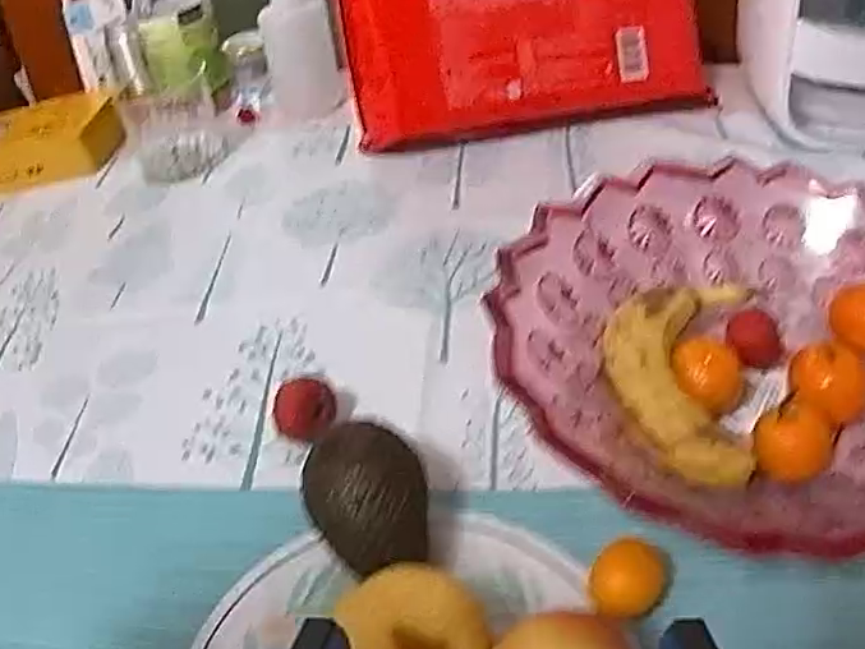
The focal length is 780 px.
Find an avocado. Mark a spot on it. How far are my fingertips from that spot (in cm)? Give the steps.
Where the fingertips would meet: pixel (509, 647), depth ≈ 12.9 cm
Avocado: pixel (367, 501), depth ≈ 32.4 cm
Forward = object depth - fingertip depth = 32.4 - 12.9 = 19.5 cm
Right of the fingertips ≈ -5.8 cm
Down from the fingertips ≈ -0.8 cm
Straight-line distance = √(forward² + right² + down²) = √(19.5² + (-5.8)² + (-0.8)²) = 20.4 cm
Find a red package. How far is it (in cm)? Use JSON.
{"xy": [520, 35], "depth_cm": 54.0}
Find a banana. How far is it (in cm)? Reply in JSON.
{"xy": [661, 386], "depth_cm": 35.4}
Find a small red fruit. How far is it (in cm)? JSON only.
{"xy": [306, 408], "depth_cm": 38.7}
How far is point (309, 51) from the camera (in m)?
0.610
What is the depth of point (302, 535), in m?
0.368
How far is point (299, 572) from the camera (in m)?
0.355
